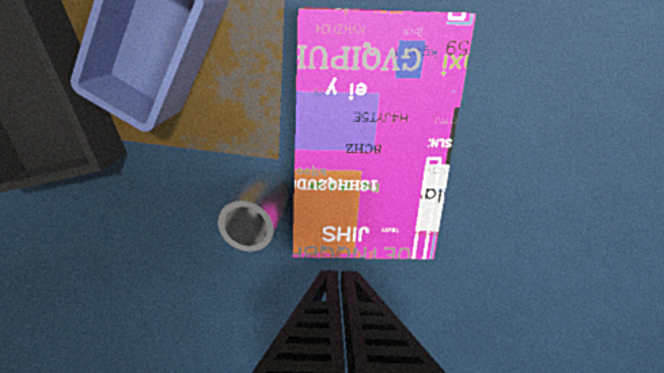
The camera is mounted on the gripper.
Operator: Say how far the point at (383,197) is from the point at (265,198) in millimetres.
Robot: 75
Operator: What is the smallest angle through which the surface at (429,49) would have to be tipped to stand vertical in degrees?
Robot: 78
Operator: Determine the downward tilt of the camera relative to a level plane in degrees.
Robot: 64
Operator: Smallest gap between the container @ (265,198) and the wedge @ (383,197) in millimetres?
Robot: 7
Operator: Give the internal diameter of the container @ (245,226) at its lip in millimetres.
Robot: 26
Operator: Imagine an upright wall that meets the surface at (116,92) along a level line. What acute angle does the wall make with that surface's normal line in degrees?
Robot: 90
